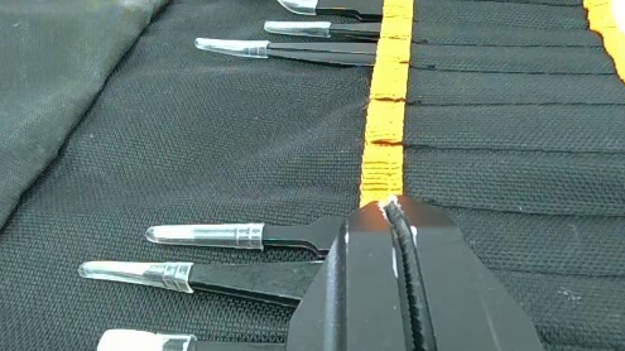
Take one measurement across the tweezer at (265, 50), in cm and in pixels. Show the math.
Actual span ≈ 6.0 cm
Endpoints: (202, 49), (374, 54)
Span in pixels = √((374 − 202)² + (54 − 49)²) = 172 px
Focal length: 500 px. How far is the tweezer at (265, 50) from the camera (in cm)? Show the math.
Depth = focal length × actual span / span in pixels = 500 × 6.0 / 172 = 17.4 cm
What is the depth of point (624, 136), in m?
0.128
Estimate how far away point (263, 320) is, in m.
0.111
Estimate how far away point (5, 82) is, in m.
0.159
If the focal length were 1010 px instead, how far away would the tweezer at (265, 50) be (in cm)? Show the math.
Depth = focal length × actual span / span in pixels = 1010 × 6.0 / 172 = 35.2 cm
